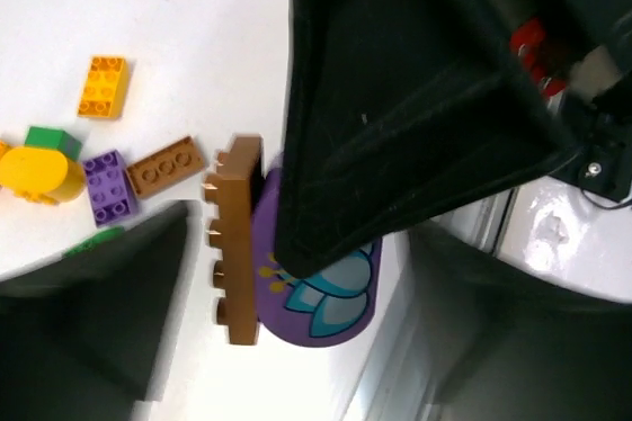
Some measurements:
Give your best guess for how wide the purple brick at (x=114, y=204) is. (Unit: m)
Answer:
Approx. 0.033 m.
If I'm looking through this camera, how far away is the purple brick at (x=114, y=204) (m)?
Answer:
Approx. 0.369 m.
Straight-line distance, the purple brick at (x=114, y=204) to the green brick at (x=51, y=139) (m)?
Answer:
Approx. 0.082 m.
